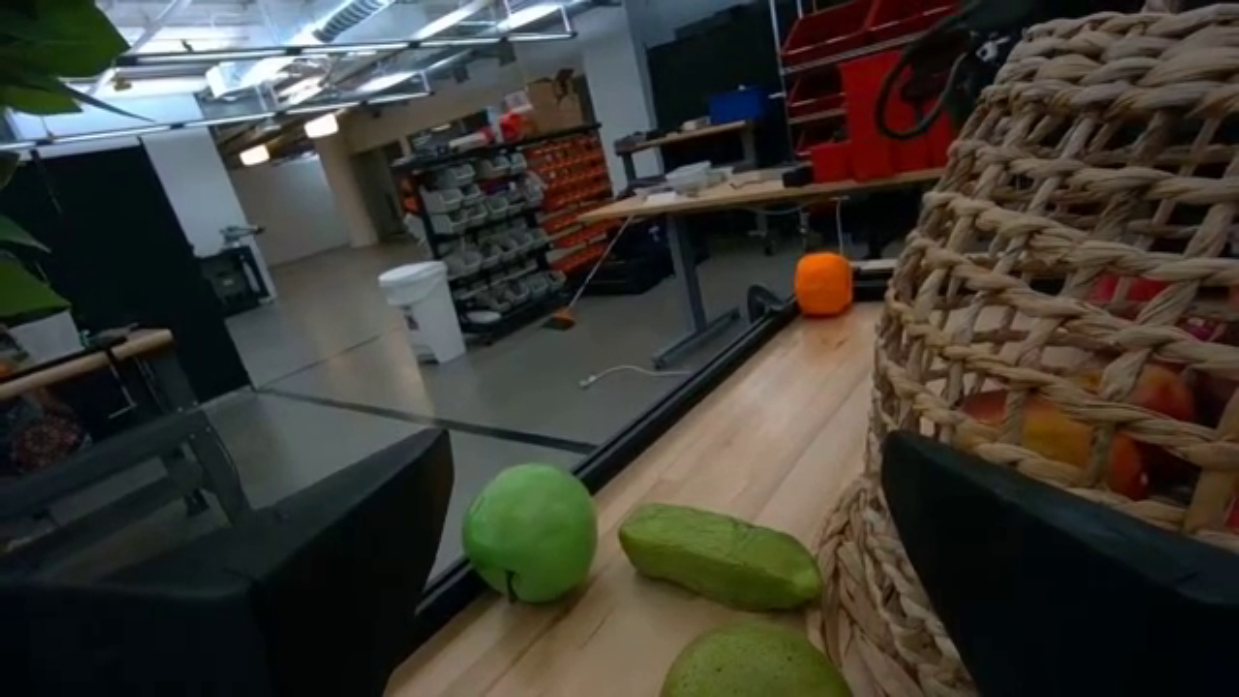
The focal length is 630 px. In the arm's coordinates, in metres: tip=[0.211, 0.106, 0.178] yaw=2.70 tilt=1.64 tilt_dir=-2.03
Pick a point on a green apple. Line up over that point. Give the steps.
Green apple: pixel (531, 531)
Spot straight below the gripper: below the picture
Gap right in the picture ≈ -0.092 m
Gap up in the picture ≈ 0.214 m
Picture right, in the arm's axes = (cos(yaw), sin(yaw)) = (cos(2.70), sin(2.70)) = (-0.904, 0.427)
Picture up, in the arm's axes = (-sin(yaw), cos(yaw)) = (-0.427, -0.904)
Move = gap right × picture right + gap up × picture up = -0.092 × (-0.904, 0.427) + 0.214 × (-0.427, -0.904) = (-0.008, -0.233) m
Goal = tip + move = (0.211, 0.106) + (-0.008, -0.233) = (0.203, -0.127) m
Length of the move = √((-0.008)² + (-0.233)²) = 0.233 m
Already lined up (within 0.02 m)? 0.233 ≥ 0.02, so no
